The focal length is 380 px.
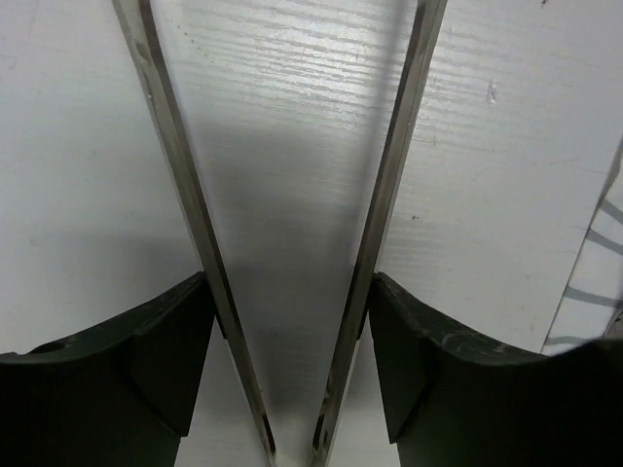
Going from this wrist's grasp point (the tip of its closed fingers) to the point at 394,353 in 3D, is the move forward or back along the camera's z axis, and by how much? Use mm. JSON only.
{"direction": "back", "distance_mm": 44}

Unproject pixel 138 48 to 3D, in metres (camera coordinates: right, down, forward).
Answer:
(-0.056, -0.063, 0.127)

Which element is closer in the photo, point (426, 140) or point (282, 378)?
point (426, 140)

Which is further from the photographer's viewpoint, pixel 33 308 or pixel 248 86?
pixel 33 308

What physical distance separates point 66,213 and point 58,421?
0.104m

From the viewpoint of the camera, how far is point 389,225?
0.149 metres

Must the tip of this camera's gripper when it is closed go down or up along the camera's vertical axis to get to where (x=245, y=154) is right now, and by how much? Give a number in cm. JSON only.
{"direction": "up", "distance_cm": 4.7}

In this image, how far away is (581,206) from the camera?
0.493ft

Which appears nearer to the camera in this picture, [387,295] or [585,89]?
[387,295]

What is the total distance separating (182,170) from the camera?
0.458 ft

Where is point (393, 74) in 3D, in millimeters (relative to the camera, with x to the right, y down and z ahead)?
(31, -57, 133)

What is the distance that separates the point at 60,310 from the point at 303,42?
0.139 m

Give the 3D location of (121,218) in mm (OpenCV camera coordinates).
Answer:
(-69, -7, 143)

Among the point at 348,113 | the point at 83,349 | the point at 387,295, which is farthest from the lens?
the point at 348,113

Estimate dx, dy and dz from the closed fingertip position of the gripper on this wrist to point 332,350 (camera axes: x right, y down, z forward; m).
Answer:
(0.017, 0.032, 0.014)

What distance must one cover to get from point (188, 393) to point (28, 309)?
3.36 inches

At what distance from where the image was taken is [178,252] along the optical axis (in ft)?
0.487

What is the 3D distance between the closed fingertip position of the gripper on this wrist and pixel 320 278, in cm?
1.3

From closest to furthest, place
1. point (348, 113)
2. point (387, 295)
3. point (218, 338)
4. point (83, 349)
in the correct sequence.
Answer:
point (83, 349), point (387, 295), point (348, 113), point (218, 338)

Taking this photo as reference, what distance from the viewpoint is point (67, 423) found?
2.40 inches

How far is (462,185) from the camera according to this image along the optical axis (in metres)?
0.146

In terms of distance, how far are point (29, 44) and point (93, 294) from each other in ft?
0.299

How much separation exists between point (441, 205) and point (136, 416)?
122mm

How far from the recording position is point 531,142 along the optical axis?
14.2cm

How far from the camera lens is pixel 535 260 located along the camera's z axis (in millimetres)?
156

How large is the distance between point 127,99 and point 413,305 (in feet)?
0.382

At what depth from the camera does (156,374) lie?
0.304ft
